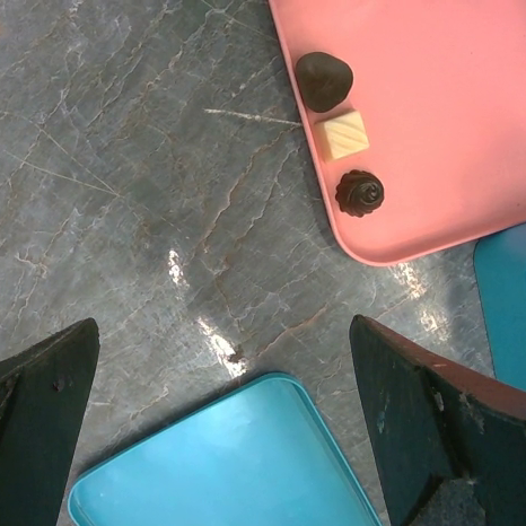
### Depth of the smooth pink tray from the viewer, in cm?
27.5 centimeters

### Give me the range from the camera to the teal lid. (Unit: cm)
31.5 centimeters

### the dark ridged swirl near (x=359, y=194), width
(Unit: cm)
2.8 centimeters

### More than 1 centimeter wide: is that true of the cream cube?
yes

